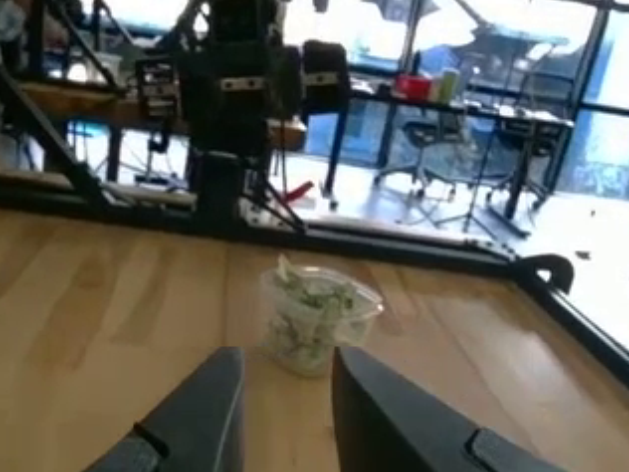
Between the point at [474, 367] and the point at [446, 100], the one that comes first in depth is the point at [474, 367].
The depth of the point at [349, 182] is 4.6 m.
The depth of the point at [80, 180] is 0.7 m.
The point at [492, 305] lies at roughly 0.7 m from the camera.
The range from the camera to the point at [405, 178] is 4.7 m.
